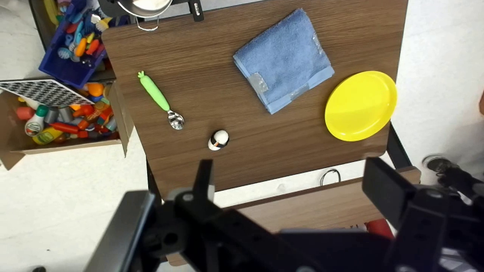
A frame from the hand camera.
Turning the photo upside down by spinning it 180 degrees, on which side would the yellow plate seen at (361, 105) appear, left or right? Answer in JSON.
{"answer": "left"}

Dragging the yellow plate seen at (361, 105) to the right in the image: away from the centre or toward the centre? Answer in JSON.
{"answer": "away from the centre"}

